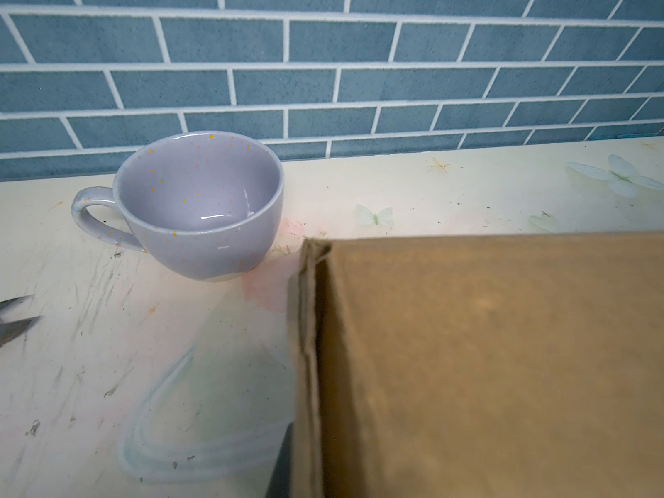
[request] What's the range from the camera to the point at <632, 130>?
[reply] The point at <632, 130> appears at a camera distance of 57.2 cm.
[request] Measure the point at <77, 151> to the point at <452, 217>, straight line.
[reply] As the crow flies, the point at <77, 151> to the point at <452, 217> is 45.3 cm.
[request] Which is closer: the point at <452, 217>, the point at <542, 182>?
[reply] Of the point at <542, 182> and the point at <452, 217>, the one nearer the lens is the point at <452, 217>.
